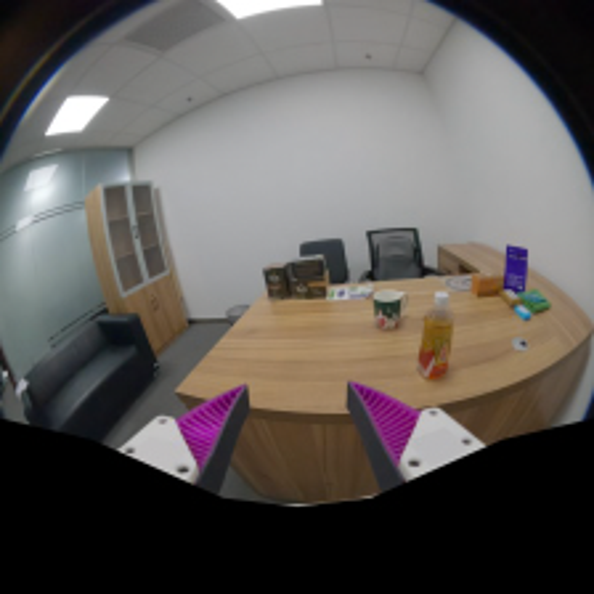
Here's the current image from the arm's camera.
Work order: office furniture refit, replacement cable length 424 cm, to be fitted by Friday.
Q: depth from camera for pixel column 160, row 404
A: 1.39 m
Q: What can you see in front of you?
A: Desk, bottle, mug, boxes, chairs, sofa, cabinet
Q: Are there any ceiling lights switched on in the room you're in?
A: Yes, there are lit panels in the ceiling.
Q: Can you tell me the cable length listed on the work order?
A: 424 cm
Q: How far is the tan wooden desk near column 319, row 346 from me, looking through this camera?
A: 0.64 m
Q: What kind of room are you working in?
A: An office
